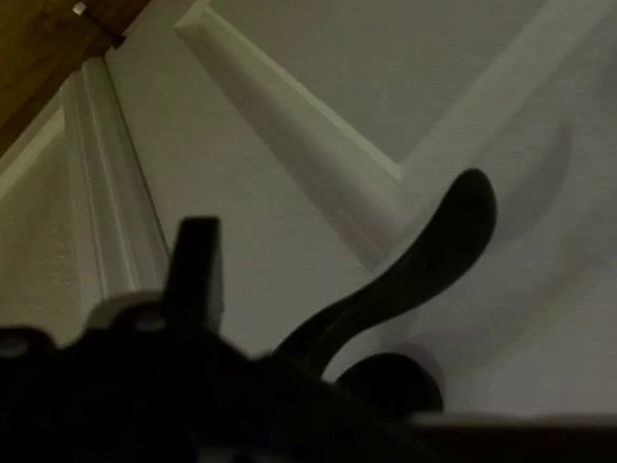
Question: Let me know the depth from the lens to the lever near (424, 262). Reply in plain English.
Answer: The lever near (424, 262) appears at a camera distance of 26.3 cm.

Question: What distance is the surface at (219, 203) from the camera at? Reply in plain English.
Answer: The distance from the camera to the surface at (219, 203) is 54.0 cm.

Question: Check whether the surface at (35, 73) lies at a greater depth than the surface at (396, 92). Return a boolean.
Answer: True

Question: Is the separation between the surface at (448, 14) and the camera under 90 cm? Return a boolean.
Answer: True

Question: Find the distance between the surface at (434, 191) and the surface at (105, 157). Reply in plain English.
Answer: The surface at (434, 191) and the surface at (105, 157) sit about 45.7 cm from each other.

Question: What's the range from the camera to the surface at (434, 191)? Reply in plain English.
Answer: The surface at (434, 191) appears at a camera distance of 37.8 cm.

